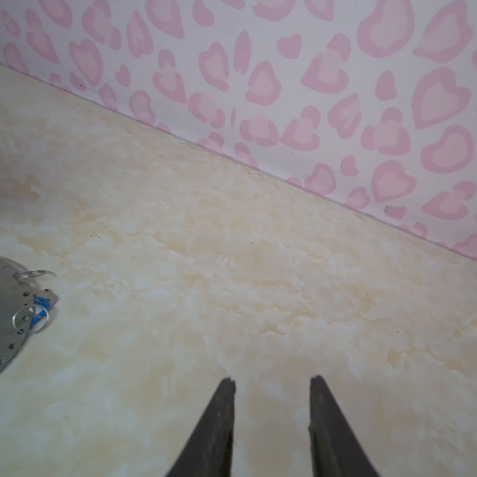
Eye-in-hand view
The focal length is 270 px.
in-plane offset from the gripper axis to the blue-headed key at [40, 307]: 8in left, 3in down.
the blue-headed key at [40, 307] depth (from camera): 10in.
